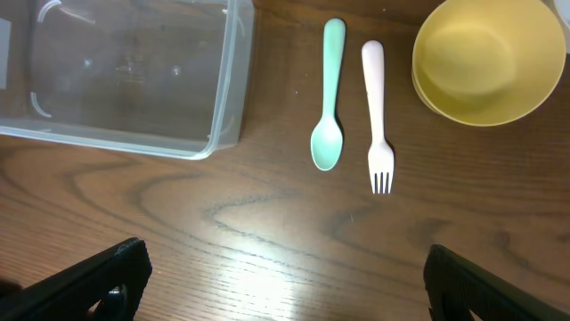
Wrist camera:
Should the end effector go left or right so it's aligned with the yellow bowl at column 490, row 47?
Right.
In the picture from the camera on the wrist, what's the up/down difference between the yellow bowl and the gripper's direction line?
Offset is 2.1 inches up.
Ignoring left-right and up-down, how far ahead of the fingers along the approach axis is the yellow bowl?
Approx. 9.2 inches.
